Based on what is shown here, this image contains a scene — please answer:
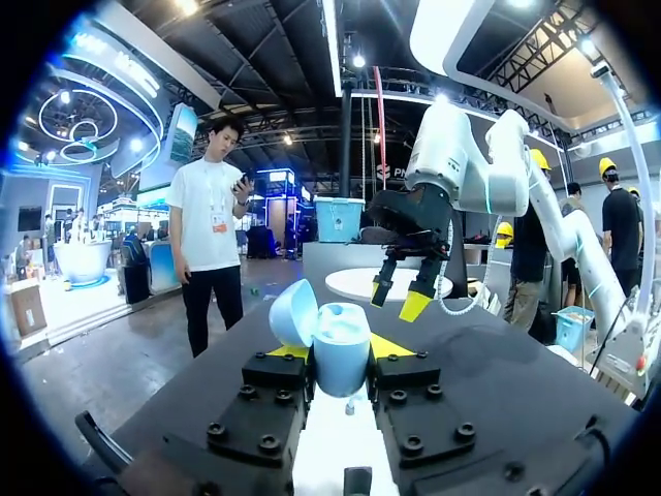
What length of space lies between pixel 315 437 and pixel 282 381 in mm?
168

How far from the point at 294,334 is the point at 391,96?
3532 mm

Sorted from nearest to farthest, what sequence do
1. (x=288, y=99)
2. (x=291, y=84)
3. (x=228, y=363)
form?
(x=228, y=363) → (x=291, y=84) → (x=288, y=99)

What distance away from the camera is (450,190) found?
0.280m

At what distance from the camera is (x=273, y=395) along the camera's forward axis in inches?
2.45

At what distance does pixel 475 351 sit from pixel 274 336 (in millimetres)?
401

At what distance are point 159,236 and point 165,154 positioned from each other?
1.171m

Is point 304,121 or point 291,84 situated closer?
point 291,84

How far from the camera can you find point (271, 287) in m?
3.055

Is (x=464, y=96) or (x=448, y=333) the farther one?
(x=464, y=96)

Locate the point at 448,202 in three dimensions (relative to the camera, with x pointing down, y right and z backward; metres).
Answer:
(-0.074, 0.156, -0.280)

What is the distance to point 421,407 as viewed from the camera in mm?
53

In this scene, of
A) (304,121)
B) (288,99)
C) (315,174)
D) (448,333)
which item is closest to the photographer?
(448,333)

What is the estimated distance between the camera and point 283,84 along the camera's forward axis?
10.268 ft

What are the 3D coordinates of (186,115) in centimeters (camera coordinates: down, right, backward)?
(-210.7, -235.5, -218.7)

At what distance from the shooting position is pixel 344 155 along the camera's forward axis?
280.2 centimetres

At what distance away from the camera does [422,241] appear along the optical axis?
26.0 cm

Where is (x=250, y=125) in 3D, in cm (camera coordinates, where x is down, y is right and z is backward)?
(-328.6, -232.0, -456.6)

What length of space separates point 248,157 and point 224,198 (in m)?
5.890

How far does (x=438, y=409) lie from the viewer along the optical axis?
50 millimetres

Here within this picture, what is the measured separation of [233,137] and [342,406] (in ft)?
4.196

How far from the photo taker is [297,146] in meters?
5.764

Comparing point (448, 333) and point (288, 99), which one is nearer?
point (448, 333)
